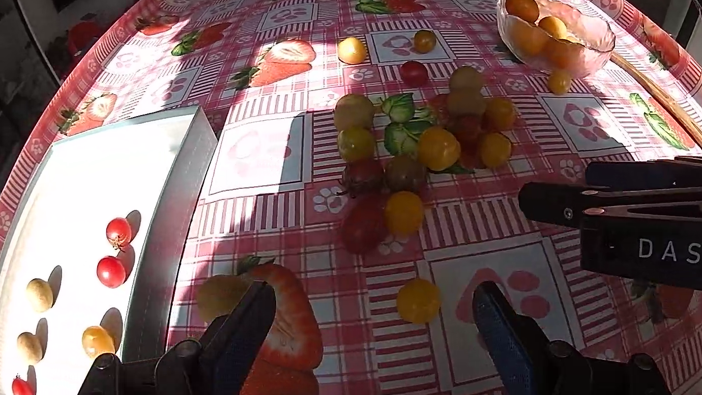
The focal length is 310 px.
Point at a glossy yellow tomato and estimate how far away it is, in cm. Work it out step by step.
Position in the image: (419, 298)
Edge pixels: (411, 322), (425, 280)
Apparent size = √((425 − 411)² + (322 − 280)²) = 44 px
Physical size ≈ 1.9 cm
Distance = focal length × physical size ÷ apparent size = 310 × 1.9 ÷ 44 = 13.4 cm
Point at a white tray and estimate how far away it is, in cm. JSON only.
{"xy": [148, 164], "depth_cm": 19.5}
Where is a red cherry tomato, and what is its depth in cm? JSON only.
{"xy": [111, 275], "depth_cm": 13.1}
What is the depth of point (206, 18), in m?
0.38
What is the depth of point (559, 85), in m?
0.21
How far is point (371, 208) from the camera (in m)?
0.15
